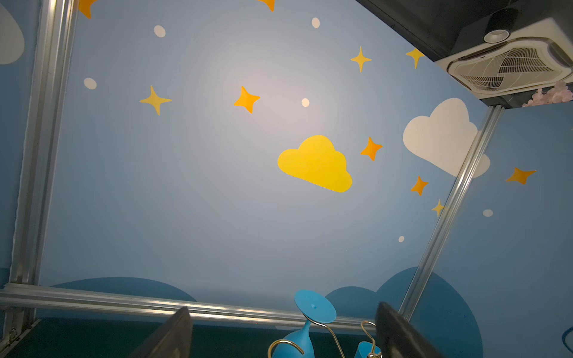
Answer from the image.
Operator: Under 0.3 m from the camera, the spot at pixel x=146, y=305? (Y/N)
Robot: N
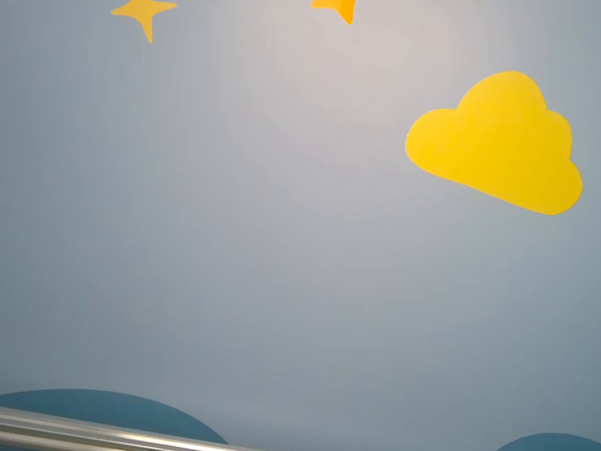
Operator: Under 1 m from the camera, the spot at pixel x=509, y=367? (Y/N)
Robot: Y
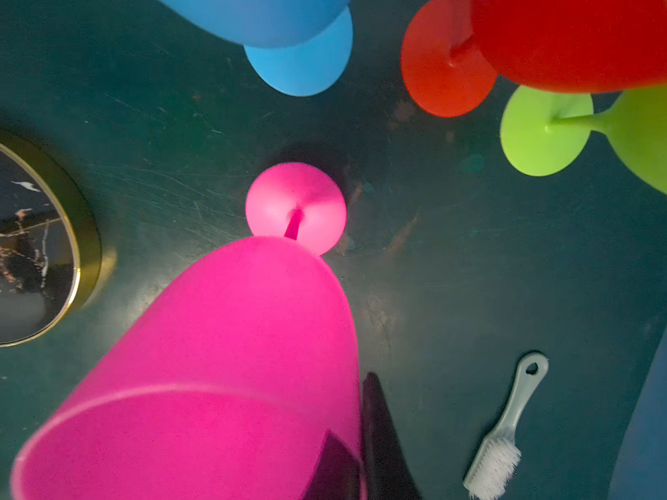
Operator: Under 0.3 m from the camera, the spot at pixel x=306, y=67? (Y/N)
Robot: Y
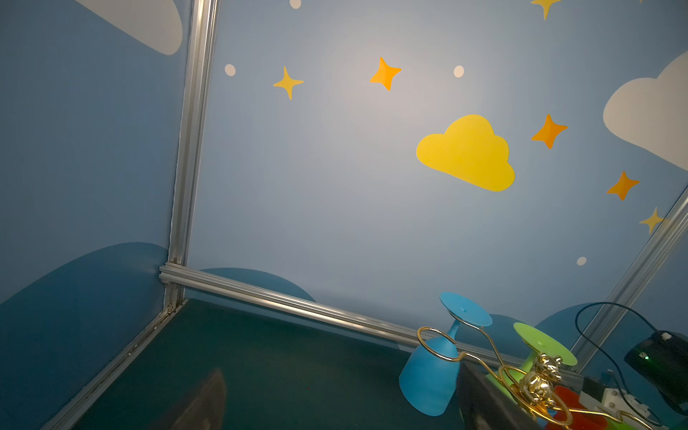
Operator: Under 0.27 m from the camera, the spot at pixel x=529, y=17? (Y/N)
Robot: N
